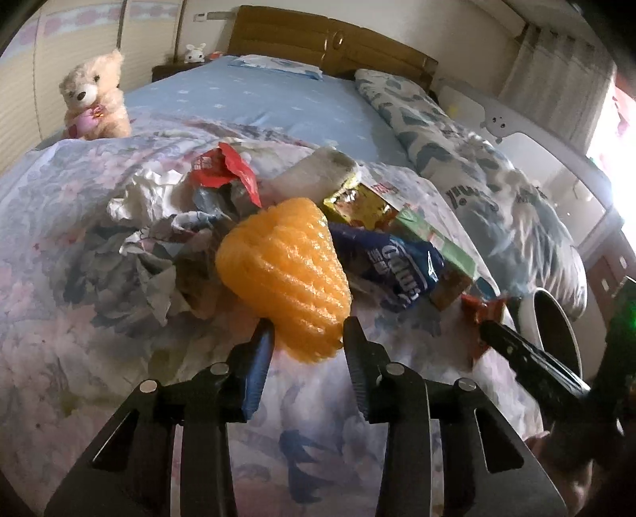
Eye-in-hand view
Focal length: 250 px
Input: Which is the more distant of point (399, 308) and point (483, 106)?
Output: point (483, 106)
Input: Report the depth value at point (381, 310). Answer in inches. Digits only.
Output: 7.0
Input: What's the camera depth reading for point (303, 471) in inches? Digits only.
Output: 3.8
Input: Say how far point (363, 309) is from point (483, 106). Answer in inches. Digits only.
Output: 66.6
Input: What's farther from the viewpoint: point (315, 117) or point (363, 309)?
Output: point (315, 117)
Input: Tell me how far into the scene point (332, 325) sits, measured from the camera. Answer in inches. Digits only.
Output: 4.5
